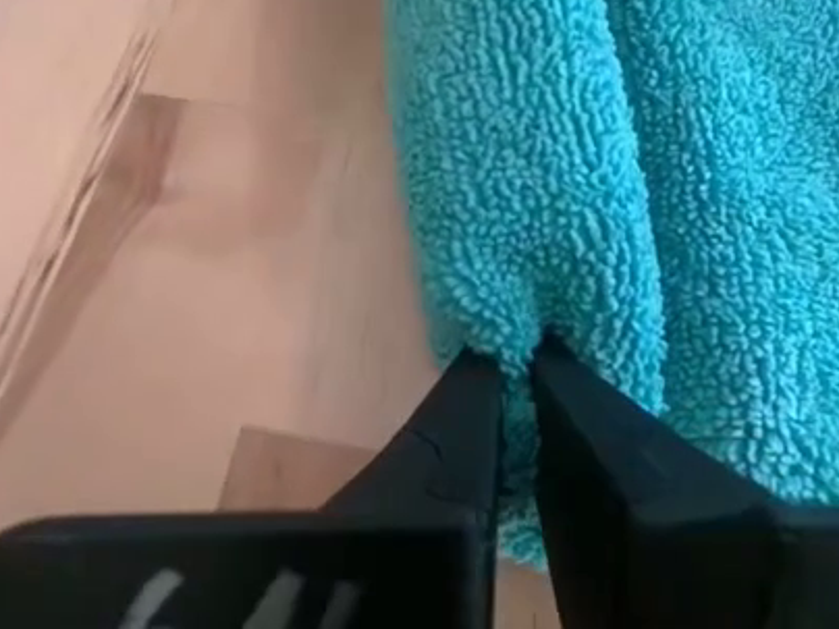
how far from the teal-blue microfiber towel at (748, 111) are the gripper tips right now
Give it in centimeters.
7.2
